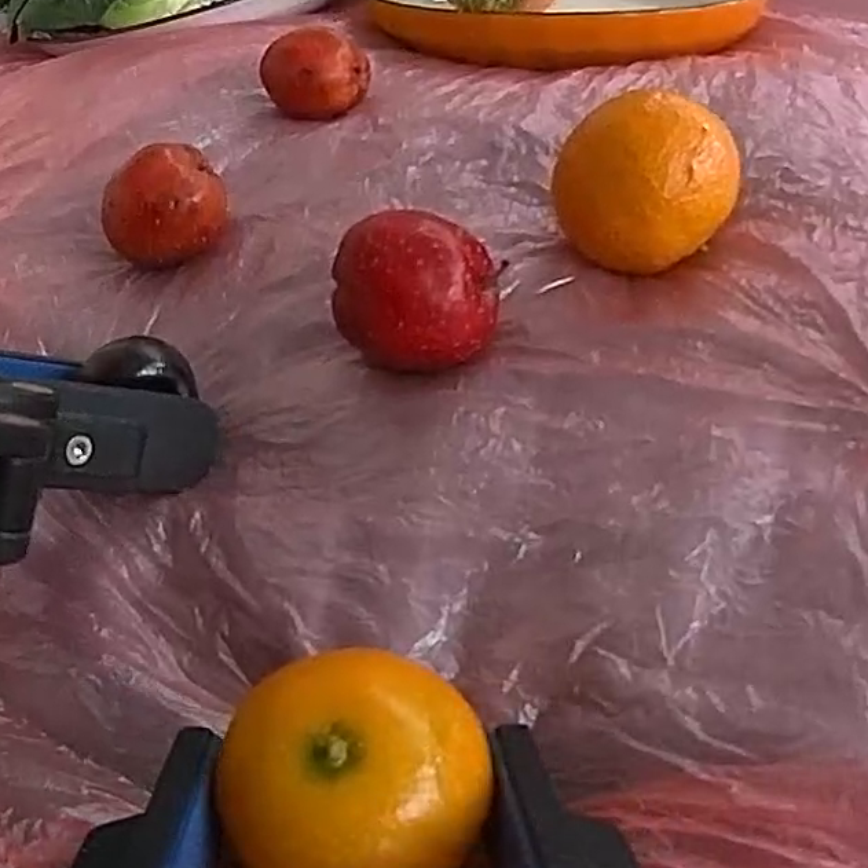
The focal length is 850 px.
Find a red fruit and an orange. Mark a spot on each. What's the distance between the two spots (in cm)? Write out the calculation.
Red fruit: pixel (411, 275), depth ≈ 15.4 cm
Orange: pixel (358, 760), depth ≈ 9.6 cm
Offset across the image ≈ 7.5 cm
Depth offset = 15.4 - 9.6 = 5.8 cm
Distance = √(offset across the image² + depth offset²) = √(7.5² + 5.8²) = 9.5 cm
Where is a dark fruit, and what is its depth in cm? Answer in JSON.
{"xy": [311, 70], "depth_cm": 23.0}
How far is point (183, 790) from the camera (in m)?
0.098
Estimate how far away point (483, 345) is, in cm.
16.3
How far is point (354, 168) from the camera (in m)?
0.214
